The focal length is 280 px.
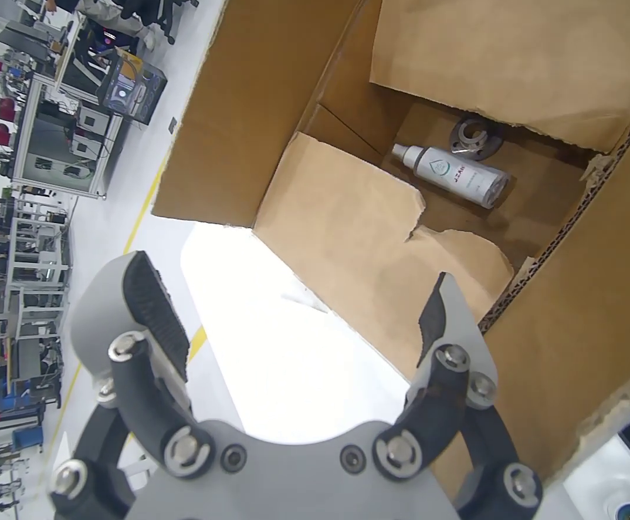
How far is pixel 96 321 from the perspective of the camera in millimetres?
76

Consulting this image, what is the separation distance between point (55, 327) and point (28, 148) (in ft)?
10.072

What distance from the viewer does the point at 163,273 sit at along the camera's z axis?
2.074 metres

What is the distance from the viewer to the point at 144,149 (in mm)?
2554

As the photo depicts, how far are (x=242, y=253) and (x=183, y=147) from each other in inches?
13.85

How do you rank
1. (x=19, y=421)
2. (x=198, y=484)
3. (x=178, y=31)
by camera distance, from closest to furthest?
1. (x=198, y=484)
2. (x=178, y=31)
3. (x=19, y=421)

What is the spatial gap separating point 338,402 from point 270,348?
6.12 inches

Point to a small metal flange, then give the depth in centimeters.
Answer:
(472, 136), 33.0 centimeters

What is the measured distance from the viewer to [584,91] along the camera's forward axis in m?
0.170

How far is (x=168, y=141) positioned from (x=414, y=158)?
246.4 centimetres

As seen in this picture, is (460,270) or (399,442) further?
(460,270)

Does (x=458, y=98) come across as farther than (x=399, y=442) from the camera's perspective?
Yes

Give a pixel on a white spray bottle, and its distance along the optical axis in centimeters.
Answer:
(450, 175), 31.4 centimeters

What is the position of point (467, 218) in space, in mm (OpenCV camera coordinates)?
(177, -48, 332)

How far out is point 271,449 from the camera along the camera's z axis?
6.0 centimetres

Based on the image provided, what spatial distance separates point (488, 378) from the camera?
81mm

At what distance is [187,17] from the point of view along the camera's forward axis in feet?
7.404

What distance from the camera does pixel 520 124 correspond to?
20.7 cm

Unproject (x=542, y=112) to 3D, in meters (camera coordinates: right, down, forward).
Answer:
(0.158, -0.102, 0.193)
